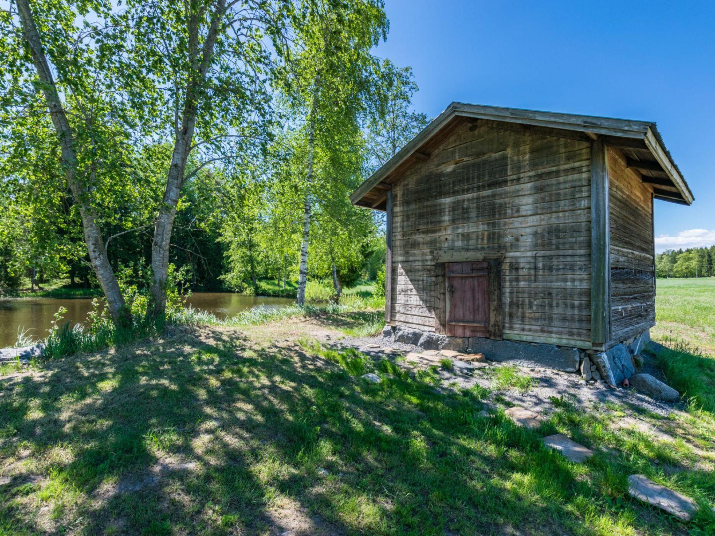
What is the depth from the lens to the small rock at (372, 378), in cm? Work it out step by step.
Opposite edges: (361, 376), (381, 379)
Physical size across the line of sight: about 34.9 cm
Size in the image = sqrt((381 - 361)^2 + (379 - 376)^2) = 20 px
Focal length: about 320 px
Distance = focal length * physical size / size in the image = 320 * 34.9 / 20 = 558.4 cm
